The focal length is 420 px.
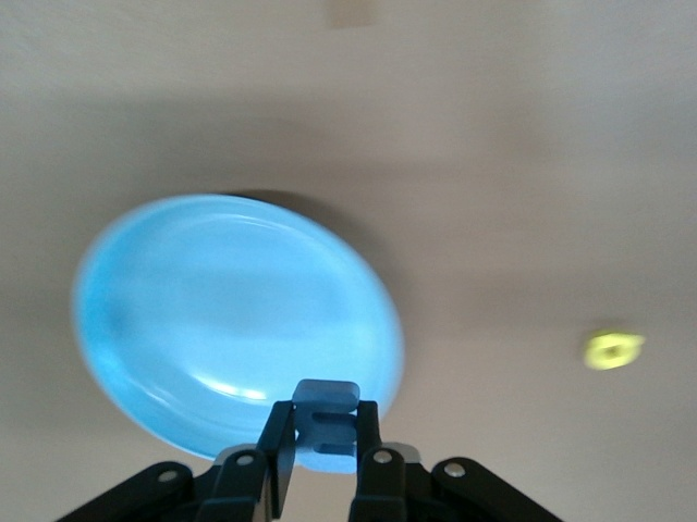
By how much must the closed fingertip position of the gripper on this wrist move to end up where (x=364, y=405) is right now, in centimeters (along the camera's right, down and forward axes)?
(1.5, -1.1, -1.1)

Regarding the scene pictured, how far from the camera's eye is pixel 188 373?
0.965 feet

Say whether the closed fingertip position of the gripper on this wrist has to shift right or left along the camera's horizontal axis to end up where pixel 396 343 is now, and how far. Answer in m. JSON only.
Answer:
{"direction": "right", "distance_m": 0.037}

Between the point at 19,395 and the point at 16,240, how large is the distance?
0.439 feet

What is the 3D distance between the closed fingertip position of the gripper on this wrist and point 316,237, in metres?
0.111

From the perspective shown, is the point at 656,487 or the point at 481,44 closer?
the point at 481,44

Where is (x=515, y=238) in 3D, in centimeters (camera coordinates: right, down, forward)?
(9.6, -1.6, 24.6)

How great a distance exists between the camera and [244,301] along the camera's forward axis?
0.268 metres

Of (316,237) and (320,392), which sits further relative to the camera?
(316,237)

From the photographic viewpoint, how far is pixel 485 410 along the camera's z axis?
0.299 metres

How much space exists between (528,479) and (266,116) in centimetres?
32.2

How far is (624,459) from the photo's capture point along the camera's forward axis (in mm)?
310

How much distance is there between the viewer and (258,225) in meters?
0.245

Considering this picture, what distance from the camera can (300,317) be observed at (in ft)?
0.889

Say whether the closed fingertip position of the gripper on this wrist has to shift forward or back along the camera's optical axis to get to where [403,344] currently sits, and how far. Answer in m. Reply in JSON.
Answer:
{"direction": "forward", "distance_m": 0.115}

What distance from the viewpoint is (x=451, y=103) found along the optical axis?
0.716 feet

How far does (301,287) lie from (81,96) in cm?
16.1

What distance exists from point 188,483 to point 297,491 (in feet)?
0.878

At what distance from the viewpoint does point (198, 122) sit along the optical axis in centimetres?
22.9

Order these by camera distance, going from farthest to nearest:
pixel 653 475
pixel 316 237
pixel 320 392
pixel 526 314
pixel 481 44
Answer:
1. pixel 653 475
2. pixel 526 314
3. pixel 316 237
4. pixel 481 44
5. pixel 320 392

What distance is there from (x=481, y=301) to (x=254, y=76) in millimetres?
185

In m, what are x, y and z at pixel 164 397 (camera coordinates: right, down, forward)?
(-0.133, 0.094, 0.298)

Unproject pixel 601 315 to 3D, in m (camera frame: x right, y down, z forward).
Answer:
(0.157, 0.031, 0.263)

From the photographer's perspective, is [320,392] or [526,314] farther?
[526,314]

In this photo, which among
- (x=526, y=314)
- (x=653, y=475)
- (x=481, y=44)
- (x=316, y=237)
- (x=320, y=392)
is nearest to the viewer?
(x=320, y=392)

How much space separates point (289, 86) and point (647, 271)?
23.2 cm

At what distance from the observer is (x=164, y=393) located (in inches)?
11.71
